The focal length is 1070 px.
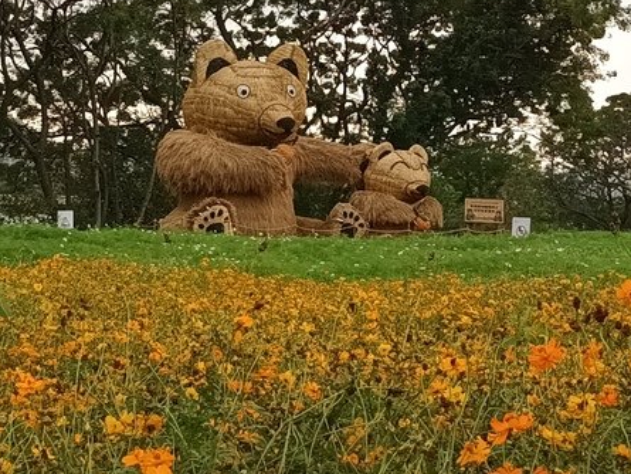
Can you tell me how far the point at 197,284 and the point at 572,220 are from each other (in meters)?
39.9

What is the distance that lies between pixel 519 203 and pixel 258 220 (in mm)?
26433

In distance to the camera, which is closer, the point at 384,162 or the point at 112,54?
the point at 384,162

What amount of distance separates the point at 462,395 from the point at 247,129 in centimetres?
1506

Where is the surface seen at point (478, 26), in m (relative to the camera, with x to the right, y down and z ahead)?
(4.13, -5.33, 26.92)

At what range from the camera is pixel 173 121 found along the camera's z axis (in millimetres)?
27190

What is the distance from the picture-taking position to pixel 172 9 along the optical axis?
87.4 feet

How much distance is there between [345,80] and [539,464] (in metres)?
27.0

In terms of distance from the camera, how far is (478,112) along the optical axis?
95.3 feet

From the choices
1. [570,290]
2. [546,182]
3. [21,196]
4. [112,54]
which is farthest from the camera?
[546,182]

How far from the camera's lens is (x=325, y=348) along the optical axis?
13.0 ft

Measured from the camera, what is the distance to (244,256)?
11823 millimetres

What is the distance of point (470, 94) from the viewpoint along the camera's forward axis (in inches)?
1110

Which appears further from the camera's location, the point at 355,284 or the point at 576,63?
the point at 576,63

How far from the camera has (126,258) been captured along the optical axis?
11.3 m

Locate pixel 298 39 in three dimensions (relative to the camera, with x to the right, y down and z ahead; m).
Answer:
(-0.46, -5.32, 28.67)

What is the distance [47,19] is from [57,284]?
20.3 meters

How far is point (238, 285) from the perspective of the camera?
795 cm

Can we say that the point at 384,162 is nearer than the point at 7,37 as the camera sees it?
Yes

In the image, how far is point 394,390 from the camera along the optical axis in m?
2.91

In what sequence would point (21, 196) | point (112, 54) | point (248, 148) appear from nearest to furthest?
1. point (248, 148)
2. point (112, 54)
3. point (21, 196)

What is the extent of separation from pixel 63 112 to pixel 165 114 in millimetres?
2668

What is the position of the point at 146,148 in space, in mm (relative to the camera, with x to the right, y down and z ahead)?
(-4412, -2319, 27950)
